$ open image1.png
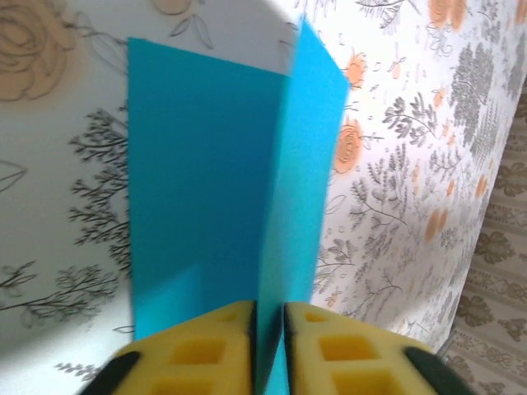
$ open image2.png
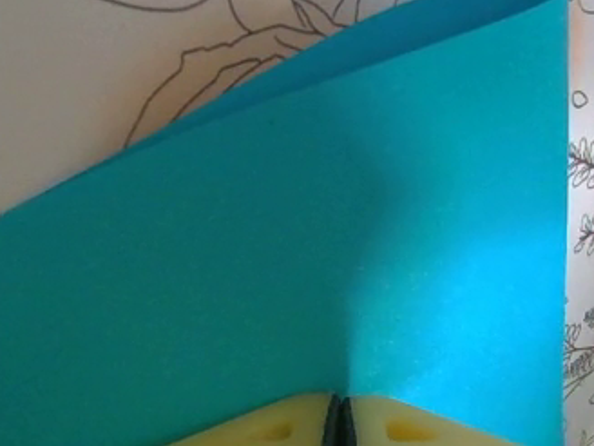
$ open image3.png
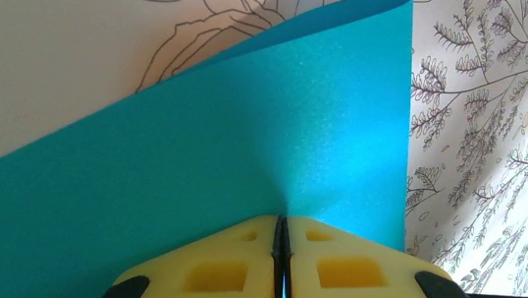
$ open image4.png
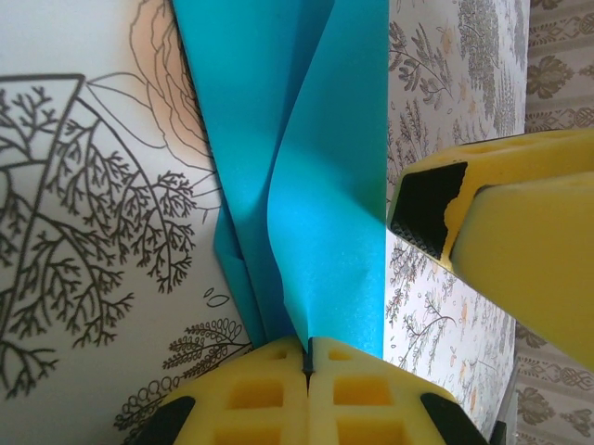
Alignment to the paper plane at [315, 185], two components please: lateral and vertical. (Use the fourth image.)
0.1 inches to the right; 1.6 inches up.
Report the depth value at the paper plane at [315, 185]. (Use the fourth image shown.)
Approximately 3.5 inches.
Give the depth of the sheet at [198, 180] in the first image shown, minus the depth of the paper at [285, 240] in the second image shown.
1.1 inches.
